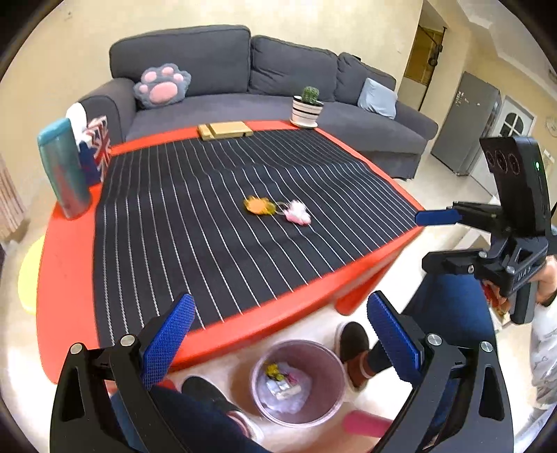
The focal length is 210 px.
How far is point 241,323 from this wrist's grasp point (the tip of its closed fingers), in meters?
0.089

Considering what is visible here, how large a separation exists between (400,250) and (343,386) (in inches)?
12.51

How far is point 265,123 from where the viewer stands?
22.94 inches

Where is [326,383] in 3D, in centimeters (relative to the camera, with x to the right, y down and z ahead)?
(11.8, 37.8, 44.3)

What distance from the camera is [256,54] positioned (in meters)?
0.910

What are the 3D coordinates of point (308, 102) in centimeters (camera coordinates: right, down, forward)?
(8.2, -39.2, 54.1)

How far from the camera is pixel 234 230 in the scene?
0.896 ft

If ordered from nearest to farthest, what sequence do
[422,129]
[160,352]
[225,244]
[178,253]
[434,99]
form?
[160,352] → [178,253] → [225,244] → [422,129] → [434,99]

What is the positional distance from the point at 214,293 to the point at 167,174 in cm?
25.0

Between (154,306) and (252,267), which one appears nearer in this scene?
(154,306)

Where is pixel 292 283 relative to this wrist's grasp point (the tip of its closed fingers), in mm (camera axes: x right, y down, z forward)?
(14, 18, 104)

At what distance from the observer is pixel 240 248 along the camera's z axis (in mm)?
255

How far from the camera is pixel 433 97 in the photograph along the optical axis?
220.4 cm

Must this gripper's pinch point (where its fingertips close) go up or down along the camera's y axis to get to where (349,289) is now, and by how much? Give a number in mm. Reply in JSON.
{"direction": "down", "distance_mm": 38}

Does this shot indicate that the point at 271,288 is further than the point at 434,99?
No

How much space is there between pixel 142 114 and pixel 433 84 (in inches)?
150.37

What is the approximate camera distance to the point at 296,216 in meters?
0.293

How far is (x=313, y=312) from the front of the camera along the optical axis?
25.0 centimetres

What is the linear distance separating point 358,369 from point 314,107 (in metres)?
0.754

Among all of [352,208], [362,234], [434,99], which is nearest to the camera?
[362,234]

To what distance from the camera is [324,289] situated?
0.236 metres

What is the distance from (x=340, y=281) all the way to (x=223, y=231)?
158 millimetres

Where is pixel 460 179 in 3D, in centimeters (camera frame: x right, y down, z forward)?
(273.7, -84.8, 232.2)

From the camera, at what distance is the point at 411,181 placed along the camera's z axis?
5.527 ft

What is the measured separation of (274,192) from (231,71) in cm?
105.7

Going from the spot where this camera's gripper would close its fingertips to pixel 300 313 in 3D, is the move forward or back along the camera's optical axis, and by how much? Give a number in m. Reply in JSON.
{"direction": "forward", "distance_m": 0.093}
